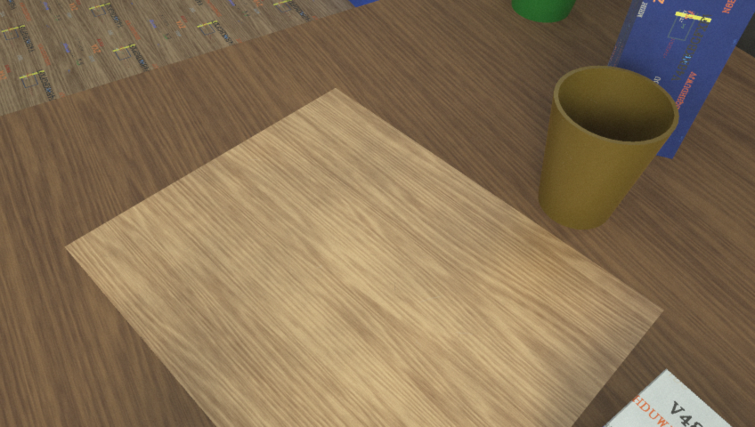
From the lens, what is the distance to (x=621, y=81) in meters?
0.427

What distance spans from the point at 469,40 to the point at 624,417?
406 millimetres

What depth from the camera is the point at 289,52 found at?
0.590 metres

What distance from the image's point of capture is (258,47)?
1.948 feet

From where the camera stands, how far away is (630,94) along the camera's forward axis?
42.9cm

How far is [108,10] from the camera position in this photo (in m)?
2.004

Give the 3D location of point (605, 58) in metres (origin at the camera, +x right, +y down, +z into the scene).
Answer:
(0.224, -0.152, 0.599)

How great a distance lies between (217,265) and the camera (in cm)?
42.6

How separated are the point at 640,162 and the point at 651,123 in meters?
0.046

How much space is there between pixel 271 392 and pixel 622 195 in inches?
10.72

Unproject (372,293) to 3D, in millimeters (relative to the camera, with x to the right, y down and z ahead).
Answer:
(-3, 54, 415)

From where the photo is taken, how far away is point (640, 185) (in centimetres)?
48.9

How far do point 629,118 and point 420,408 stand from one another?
0.828 feet

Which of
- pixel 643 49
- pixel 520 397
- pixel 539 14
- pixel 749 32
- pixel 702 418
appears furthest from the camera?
pixel 749 32

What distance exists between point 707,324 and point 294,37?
1.442ft

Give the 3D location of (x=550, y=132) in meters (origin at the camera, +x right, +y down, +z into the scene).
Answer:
(0.118, -0.056, 0.417)

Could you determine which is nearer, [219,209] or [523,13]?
[219,209]

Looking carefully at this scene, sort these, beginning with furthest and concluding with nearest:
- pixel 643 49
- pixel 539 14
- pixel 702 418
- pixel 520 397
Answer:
pixel 539 14
pixel 643 49
pixel 520 397
pixel 702 418

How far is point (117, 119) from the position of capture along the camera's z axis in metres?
0.521

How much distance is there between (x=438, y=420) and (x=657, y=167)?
289mm

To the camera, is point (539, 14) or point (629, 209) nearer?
point (629, 209)

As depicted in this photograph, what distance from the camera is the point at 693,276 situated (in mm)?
433

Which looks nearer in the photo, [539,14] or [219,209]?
[219,209]
